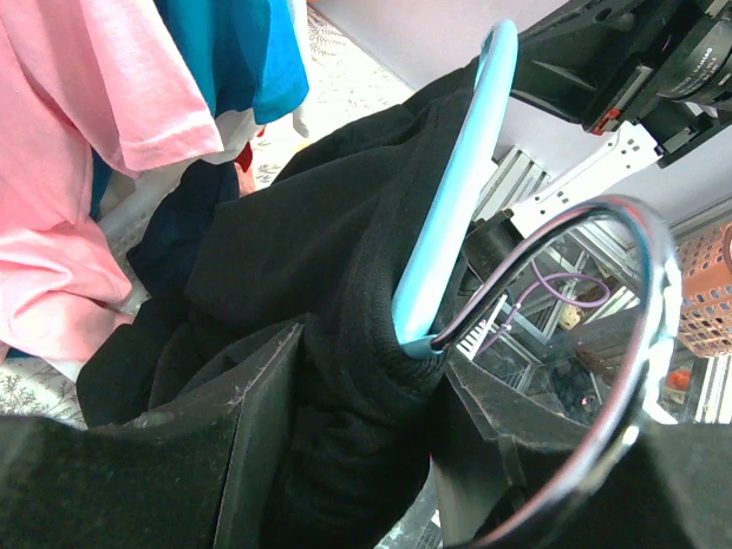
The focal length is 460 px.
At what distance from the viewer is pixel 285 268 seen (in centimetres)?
22.8

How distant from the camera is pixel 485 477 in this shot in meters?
0.072

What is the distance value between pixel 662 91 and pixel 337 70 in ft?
1.928

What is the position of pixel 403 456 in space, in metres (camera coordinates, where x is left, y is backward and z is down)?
(-0.010, -0.121, 0.048)

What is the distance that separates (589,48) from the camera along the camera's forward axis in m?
0.270

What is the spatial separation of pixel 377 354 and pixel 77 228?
41.5 centimetres

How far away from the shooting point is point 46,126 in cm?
30.6

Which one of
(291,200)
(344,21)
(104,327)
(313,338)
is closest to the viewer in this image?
(313,338)

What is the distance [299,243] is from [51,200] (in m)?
0.266

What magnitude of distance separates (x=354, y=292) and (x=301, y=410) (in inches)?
1.52

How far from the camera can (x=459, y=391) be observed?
94 mm

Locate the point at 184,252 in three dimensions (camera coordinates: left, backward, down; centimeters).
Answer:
(20.1, -51.0, -2.5)

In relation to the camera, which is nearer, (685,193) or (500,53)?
(500,53)

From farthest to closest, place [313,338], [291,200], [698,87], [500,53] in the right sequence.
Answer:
[698,87] → [291,200] → [500,53] → [313,338]

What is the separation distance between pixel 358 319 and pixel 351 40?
2.667ft

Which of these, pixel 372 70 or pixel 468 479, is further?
pixel 372 70

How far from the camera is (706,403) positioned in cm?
77.9

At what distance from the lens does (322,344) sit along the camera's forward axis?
0.131 meters

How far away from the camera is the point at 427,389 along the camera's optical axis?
0.379 ft

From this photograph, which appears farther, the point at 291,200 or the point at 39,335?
the point at 39,335

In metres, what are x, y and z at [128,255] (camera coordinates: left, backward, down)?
(0.245, -0.471, -0.019)

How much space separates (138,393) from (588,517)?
39.9 cm

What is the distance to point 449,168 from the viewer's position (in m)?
0.138
